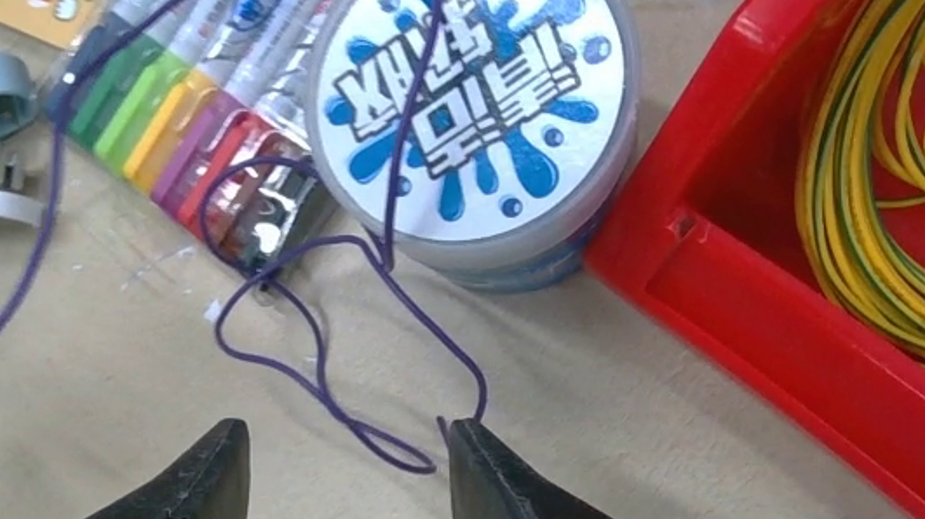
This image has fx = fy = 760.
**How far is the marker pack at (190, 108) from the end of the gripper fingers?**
12.2 centimetres

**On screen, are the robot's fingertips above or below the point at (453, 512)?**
above

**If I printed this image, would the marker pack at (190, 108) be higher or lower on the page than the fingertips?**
higher

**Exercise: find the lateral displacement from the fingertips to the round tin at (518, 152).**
3.1 centimetres to the right

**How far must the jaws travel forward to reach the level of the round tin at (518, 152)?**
3.3 centimetres

